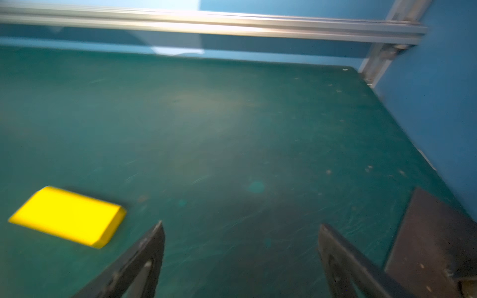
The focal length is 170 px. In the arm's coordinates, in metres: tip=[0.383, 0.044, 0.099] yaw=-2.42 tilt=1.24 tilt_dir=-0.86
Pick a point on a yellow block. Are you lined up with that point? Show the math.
Yellow block: pixel (77, 217)
Where the gripper would land if it went straight down: (235, 269)
Error right in the picture ≈ -0.157 m
Error up in the picture ≈ 0.035 m
Picture right, in the arm's axes = (cos(yaw), sin(yaw)) = (cos(-2.42), sin(-2.42)) = (-0.751, -0.661)
Picture up, in the arm's axes = (-sin(yaw), cos(yaw)) = (0.661, -0.751)
Move = error right × picture right + error up × picture up = -0.157 × (-0.751, -0.661) + 0.035 × (0.661, -0.751) = (0.141, 0.077) m
Target = tip + move = (0.383, 0.044) + (0.141, 0.077) = (0.524, 0.121) m
Length of the move = √(0.141² + 0.077²) = 0.161 m
Lined up (within 0.02 m)? 0.161 ≥ 0.02, so no
